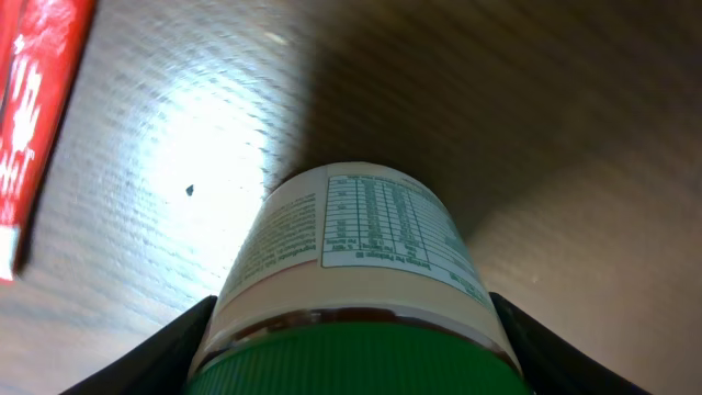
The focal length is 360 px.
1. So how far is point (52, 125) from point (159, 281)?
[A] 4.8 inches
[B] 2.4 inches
[B]
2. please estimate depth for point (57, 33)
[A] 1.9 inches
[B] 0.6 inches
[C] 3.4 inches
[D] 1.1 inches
[C]
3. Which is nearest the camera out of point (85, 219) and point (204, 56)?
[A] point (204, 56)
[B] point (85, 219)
[A]
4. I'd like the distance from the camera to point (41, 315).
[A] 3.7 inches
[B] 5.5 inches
[B]
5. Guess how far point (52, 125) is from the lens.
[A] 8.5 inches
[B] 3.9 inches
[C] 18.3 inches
[B]
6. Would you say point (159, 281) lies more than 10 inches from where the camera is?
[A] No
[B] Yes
[A]
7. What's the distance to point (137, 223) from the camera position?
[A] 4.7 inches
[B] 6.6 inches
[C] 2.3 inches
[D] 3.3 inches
[A]
